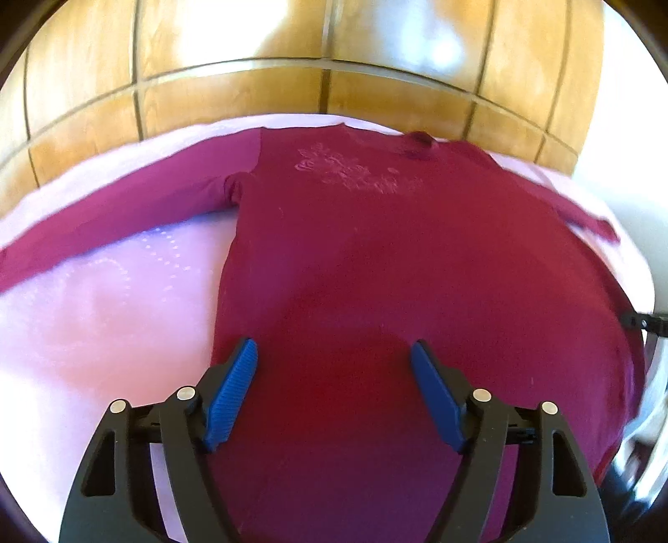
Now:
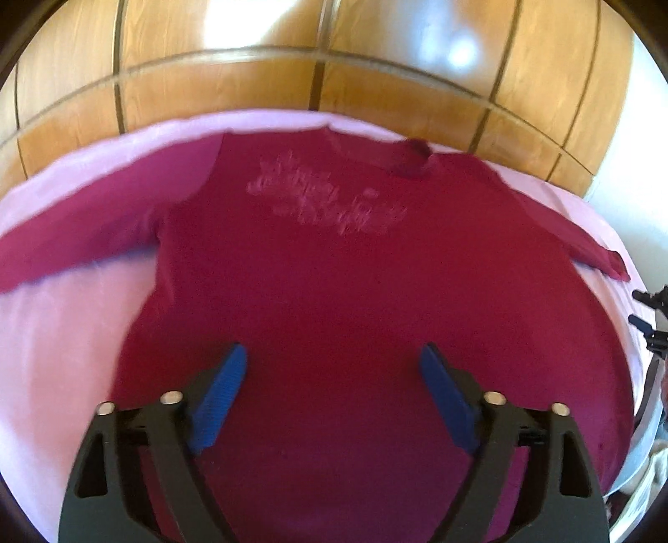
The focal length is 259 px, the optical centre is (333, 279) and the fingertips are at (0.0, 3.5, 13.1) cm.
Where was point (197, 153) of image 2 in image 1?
[242, 143]
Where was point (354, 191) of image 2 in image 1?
[380, 169]
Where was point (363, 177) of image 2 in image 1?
[384, 160]
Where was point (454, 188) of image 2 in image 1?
[453, 166]
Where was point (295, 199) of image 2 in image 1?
[337, 174]
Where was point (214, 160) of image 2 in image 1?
[259, 147]
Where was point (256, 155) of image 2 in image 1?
[293, 144]
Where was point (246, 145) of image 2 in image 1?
[282, 136]
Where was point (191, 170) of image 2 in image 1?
[241, 155]
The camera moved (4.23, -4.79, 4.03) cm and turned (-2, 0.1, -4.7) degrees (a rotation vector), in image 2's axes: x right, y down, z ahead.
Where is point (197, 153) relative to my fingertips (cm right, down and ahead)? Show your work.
Same point in image 1: (242, 143)
Lens distortion: too large to triangulate
Depth ≈ 20.8 cm
Right of the camera ≈ -13.5 cm
Down from the camera ≈ -12.4 cm
From the fingertips = (right, down, depth) - fingertips = (-13.5, -12.4, 20.8) - (0.0, 3.5, 13.1) = (-13.5, -15.9, 7.7) cm
Between the fingers? no
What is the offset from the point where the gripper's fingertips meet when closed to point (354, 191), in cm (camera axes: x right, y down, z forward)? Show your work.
Same point in image 1: (380, 169)
Lens distortion: too large to triangulate
Depth ≈ 21.5 cm
Right of the camera ≈ 1.8 cm
Down from the camera ≈ -7.6 cm
From the fingertips = (right, down, depth) - fingertips = (1.8, -7.6, 21.5) - (0.0, 3.5, 13.1) = (1.8, -11.1, 8.4) cm
Between the fingers? no
